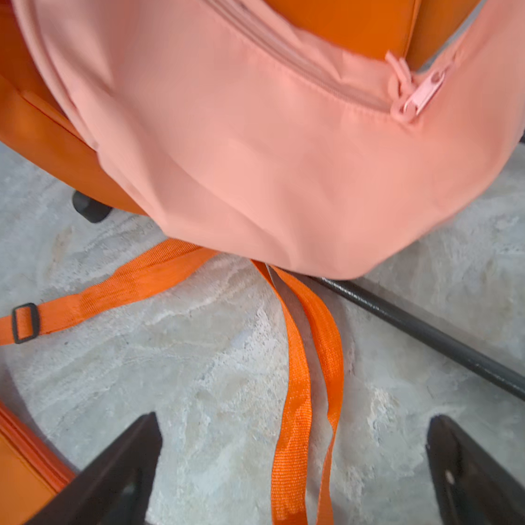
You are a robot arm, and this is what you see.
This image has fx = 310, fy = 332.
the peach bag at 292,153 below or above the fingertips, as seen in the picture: above
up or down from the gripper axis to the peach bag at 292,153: up
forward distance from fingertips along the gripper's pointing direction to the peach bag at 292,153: 13 cm
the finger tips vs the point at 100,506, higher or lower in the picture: higher
